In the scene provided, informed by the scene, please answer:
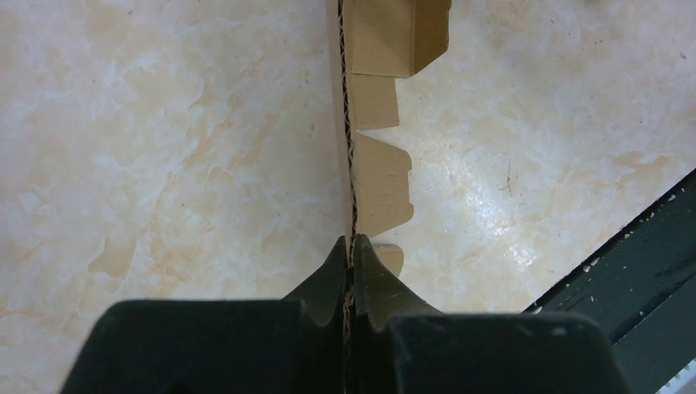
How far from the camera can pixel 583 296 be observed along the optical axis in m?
0.300

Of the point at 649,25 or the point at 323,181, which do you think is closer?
the point at 323,181

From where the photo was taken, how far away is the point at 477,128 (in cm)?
30.2

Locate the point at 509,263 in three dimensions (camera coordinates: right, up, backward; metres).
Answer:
(0.132, -0.057, -0.300)

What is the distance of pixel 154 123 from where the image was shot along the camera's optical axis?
28.7 centimetres

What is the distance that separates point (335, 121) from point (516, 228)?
0.585ft

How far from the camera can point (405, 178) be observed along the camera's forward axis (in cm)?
29.7

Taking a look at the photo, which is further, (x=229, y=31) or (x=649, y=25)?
(x=649, y=25)

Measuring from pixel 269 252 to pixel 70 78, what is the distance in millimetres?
215

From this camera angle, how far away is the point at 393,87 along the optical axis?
0.298 metres

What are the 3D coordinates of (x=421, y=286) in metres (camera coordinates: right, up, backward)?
(0.056, -0.075, -0.295)

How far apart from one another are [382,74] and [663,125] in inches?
10.03

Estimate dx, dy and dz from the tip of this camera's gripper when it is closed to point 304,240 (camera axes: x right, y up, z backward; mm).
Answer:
(-40, -17, -142)

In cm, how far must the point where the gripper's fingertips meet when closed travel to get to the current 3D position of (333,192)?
14.7

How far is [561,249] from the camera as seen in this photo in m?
0.303

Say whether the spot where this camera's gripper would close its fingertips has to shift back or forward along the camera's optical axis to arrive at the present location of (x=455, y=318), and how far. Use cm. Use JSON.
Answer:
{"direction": "back", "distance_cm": 11.5}

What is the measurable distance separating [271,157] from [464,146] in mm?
163

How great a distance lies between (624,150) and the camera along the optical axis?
30.8 centimetres

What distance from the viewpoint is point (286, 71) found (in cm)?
29.5

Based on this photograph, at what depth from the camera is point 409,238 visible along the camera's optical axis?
0.296 metres

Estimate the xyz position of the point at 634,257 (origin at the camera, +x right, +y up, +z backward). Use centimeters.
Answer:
(24.3, -5.2, -30.3)

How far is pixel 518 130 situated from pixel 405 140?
0.099 meters

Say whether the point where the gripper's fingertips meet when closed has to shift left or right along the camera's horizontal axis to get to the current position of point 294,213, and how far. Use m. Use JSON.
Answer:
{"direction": "left", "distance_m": 0.049}

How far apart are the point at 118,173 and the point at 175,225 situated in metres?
0.062
